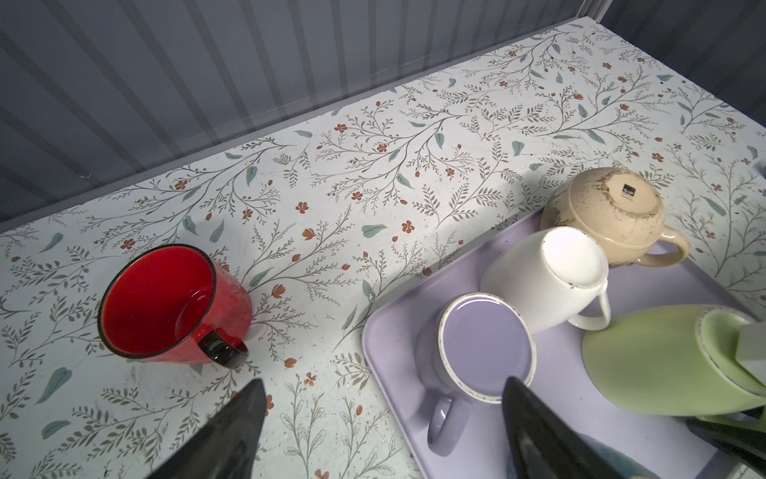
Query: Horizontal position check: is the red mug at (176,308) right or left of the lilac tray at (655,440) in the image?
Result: Left.
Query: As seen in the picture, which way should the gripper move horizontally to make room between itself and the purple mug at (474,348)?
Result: Left.
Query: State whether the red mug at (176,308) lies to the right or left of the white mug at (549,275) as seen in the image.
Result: Left.
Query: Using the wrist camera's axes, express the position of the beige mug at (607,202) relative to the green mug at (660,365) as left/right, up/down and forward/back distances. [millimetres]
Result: 2 millimeters to the left, 125 millimeters up, 48 millimeters forward.
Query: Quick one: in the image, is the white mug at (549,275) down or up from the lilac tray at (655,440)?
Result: Up.
